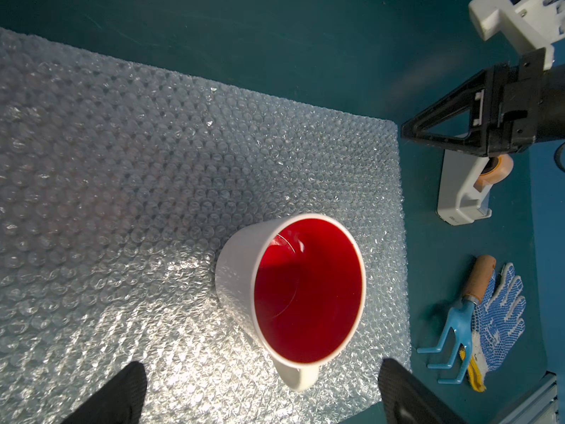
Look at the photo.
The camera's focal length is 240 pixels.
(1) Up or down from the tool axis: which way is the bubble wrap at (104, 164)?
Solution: up
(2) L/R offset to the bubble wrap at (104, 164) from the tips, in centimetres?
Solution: 10.8 cm to the left
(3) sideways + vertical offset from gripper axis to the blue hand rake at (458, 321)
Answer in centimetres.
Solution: 26.0 cm to the right, 16.8 cm down
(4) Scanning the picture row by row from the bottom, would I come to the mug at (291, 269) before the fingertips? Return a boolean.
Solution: false
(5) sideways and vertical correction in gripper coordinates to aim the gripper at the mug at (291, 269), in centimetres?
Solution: 2.5 cm to the right, 4.8 cm down
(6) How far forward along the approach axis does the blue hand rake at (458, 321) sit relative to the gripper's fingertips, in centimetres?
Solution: 16.1 cm
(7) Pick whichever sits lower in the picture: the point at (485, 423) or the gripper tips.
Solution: the point at (485, 423)
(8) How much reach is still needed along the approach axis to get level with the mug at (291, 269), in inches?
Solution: 4.3 in
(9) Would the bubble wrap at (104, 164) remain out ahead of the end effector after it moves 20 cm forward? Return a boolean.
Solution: false
